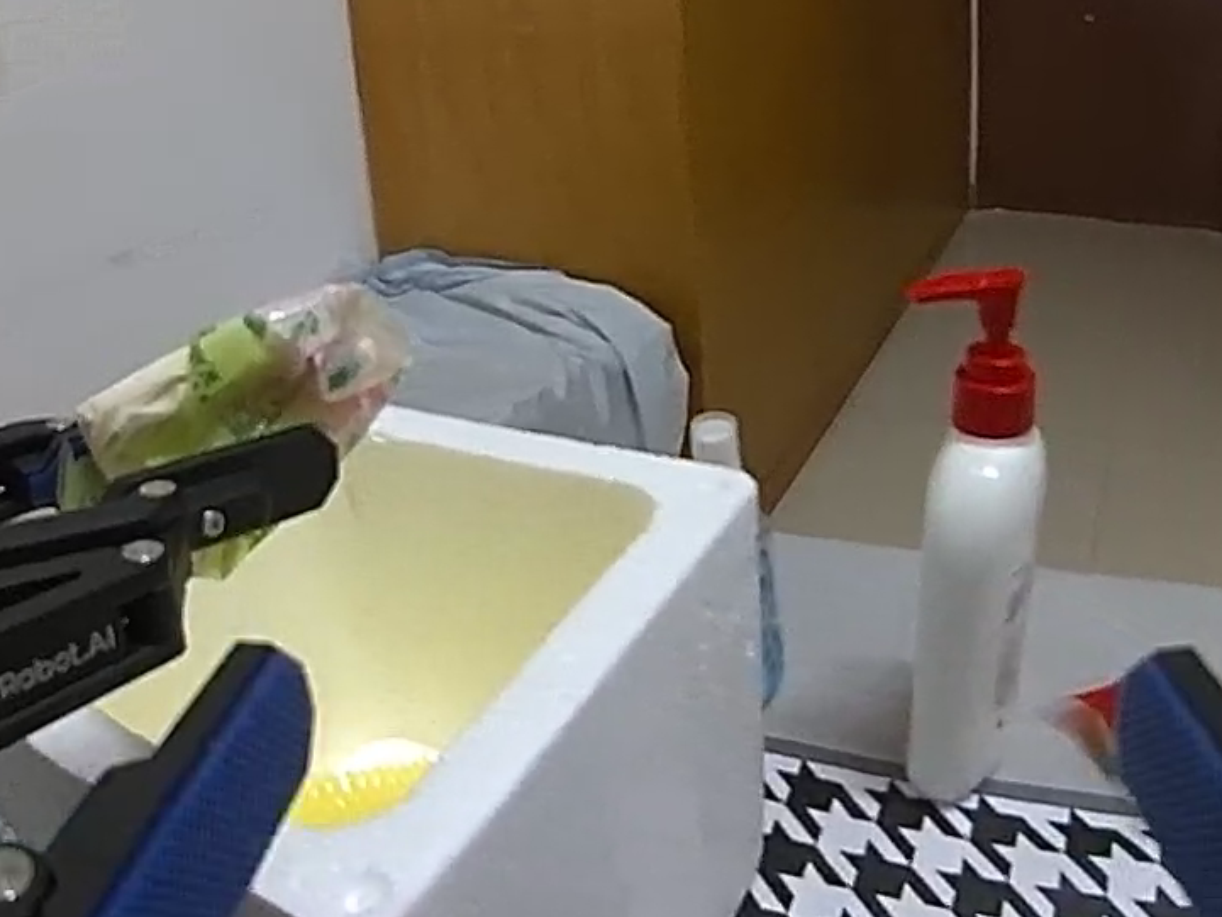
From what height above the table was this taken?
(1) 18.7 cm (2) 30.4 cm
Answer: (2) 30.4 cm
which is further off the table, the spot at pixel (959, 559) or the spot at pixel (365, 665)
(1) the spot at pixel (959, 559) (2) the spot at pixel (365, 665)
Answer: (1) the spot at pixel (959, 559)
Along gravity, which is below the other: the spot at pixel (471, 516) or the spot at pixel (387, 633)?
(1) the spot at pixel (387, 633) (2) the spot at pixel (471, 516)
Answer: (1) the spot at pixel (387, 633)
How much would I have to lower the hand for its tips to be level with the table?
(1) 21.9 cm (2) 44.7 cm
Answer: (1) 21.9 cm
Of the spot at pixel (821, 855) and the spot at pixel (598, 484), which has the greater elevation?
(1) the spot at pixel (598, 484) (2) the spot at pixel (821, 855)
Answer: (1) the spot at pixel (598, 484)
